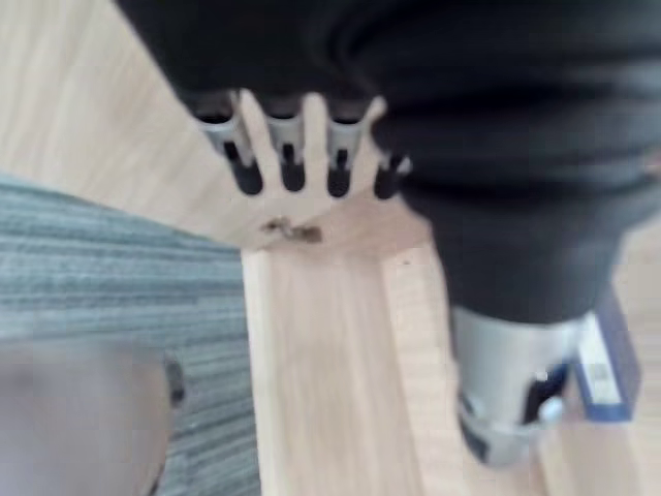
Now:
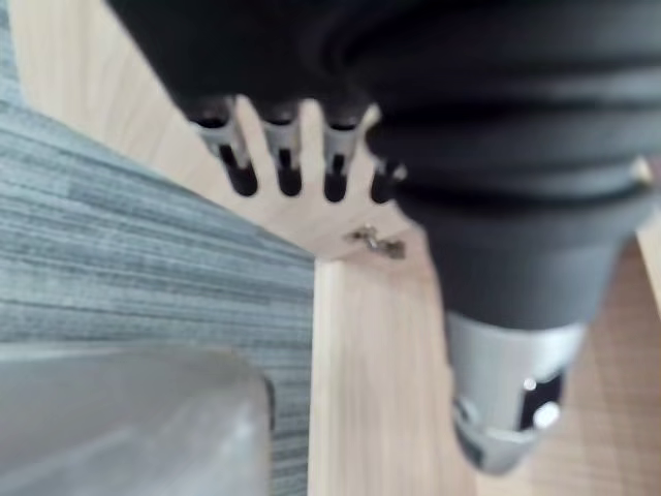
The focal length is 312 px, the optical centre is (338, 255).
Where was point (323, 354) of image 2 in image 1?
[259, 340]
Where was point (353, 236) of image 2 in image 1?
[269, 226]
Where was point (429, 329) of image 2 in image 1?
[358, 300]
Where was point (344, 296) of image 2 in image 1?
[272, 283]
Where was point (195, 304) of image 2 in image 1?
[117, 314]
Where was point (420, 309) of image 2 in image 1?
[349, 284]
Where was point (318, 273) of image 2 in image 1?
[246, 263]
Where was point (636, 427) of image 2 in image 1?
hidden
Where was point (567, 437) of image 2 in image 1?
hidden
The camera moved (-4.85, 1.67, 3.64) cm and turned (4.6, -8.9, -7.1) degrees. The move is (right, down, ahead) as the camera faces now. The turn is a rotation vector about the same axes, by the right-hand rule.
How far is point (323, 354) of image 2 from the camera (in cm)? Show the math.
In image 1: (259, 340)
Lens distortion: small
With the camera's turn undone = (259, 340) rotated by (-4.6, 8.9, 7.1) degrees = (296, 357)
Shift in x = 296 − 323 = -27 px
Pixels from centre = 296 − 338 = -42 px
Depth = (focal length × move right − pixels from centre × move ahead) ÷ shift = (312 × (-4.85) − (-42) × 3.64) ÷ (-27) = (-1513.2 − (-152.88)) ÷ (-27) = -1360.32 ÷ (-27) = 50.4 cm
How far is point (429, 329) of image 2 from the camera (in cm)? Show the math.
In image 1: (358, 300)
Lens distortion: small
With the camera's turn undone = (358, 300) rotated by (-4.6, 8.9, 7.1) degrees = (401, 332)
Shift in x = 401 − 429 = -28 px
Pixels from centre = 401 − 338 = 63 px
Depth = (focal length × move right − pixels from centre × move ahead) ÷ shift = (312 × (-4.85) − 63 × 3.64) ÷ (-28) = (-1513.2 − 229.32) ÷ (-28) = -1742.52 ÷ (-28) = 62.2 cm
